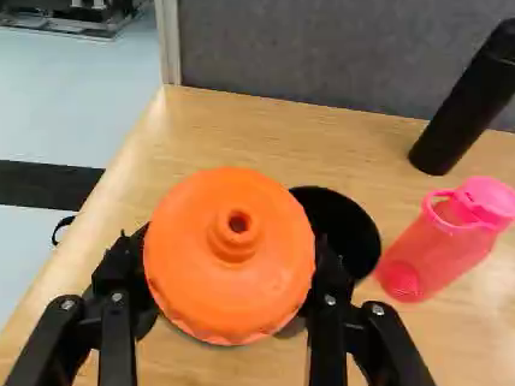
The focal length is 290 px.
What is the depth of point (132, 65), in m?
2.188
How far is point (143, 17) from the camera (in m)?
2.885
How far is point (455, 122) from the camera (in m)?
0.452
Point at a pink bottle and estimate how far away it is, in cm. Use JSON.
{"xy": [456, 229], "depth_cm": 24.8}
